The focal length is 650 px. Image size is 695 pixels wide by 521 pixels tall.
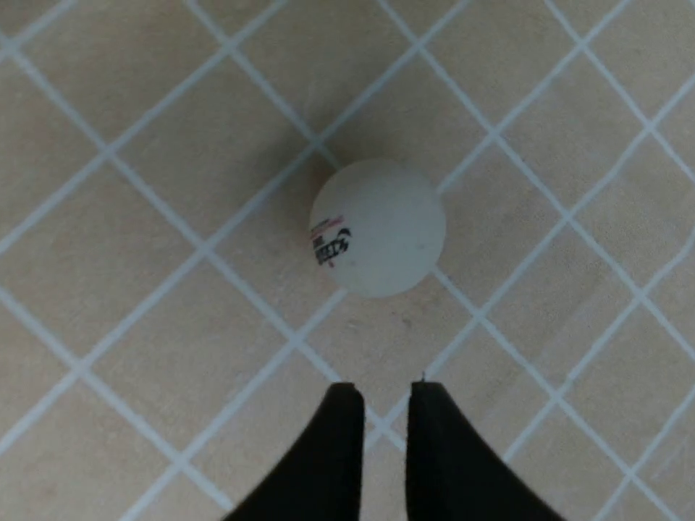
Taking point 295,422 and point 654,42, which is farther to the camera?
point 654,42

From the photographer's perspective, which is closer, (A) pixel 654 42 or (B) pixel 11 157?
(B) pixel 11 157

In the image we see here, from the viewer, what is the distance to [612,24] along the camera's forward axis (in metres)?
0.238

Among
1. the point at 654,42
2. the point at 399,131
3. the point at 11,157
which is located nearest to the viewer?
the point at 11,157

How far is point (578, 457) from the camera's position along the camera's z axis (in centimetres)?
22.0

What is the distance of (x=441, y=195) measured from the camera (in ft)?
0.712

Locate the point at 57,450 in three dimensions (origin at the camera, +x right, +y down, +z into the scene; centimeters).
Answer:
(-8.1, 5.3, 18.6)

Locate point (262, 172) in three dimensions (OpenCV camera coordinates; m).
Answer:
(-0.026, -0.027, 0.205)

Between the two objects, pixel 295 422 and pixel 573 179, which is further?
pixel 573 179

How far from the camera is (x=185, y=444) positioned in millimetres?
193

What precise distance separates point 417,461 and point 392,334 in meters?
0.112

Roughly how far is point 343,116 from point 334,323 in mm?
67

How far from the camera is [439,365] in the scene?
0.212 meters

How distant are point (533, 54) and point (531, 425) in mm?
129

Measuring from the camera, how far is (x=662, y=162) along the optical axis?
0.237 m

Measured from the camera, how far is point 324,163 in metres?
0.209

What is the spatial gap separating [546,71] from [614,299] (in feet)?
0.276

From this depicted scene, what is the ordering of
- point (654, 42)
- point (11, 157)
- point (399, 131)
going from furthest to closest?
point (654, 42) → point (399, 131) → point (11, 157)

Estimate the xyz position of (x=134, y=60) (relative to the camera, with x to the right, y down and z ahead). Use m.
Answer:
(-0.063, -0.060, 0.199)

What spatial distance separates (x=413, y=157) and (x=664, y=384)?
0.121m

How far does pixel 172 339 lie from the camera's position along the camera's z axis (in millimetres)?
195

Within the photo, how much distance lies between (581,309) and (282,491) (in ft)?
0.560

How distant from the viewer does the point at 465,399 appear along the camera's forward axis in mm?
213
